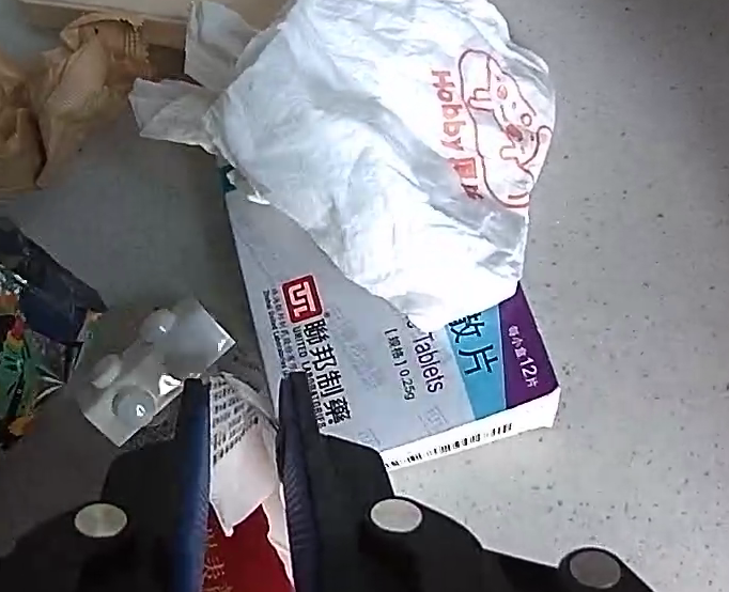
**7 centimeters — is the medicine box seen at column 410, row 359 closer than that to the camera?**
no

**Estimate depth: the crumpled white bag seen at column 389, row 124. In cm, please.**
13.5

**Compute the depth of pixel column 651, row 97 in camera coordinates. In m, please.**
0.188

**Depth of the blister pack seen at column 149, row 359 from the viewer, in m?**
0.157

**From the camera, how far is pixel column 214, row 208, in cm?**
19.7

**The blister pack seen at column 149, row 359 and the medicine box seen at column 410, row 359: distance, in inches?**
2.5

